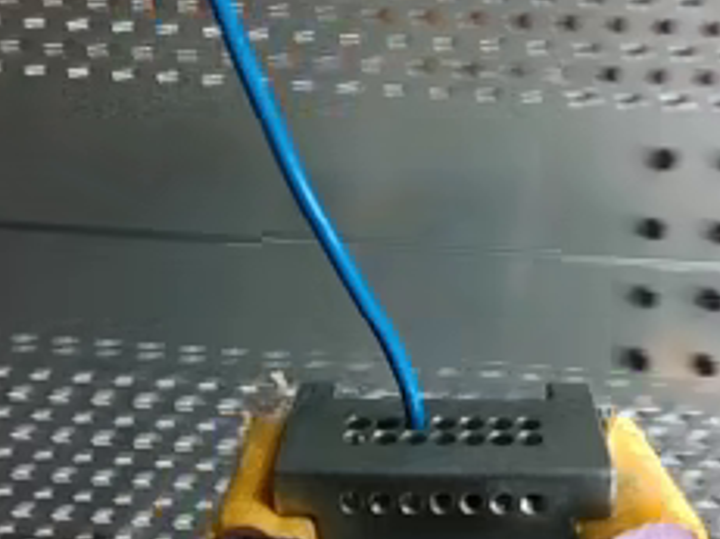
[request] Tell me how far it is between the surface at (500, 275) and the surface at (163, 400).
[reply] 170mm
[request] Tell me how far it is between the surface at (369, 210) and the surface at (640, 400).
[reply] 152mm
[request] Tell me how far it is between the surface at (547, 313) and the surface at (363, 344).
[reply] 86mm
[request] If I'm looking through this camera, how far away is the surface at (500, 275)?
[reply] 420mm
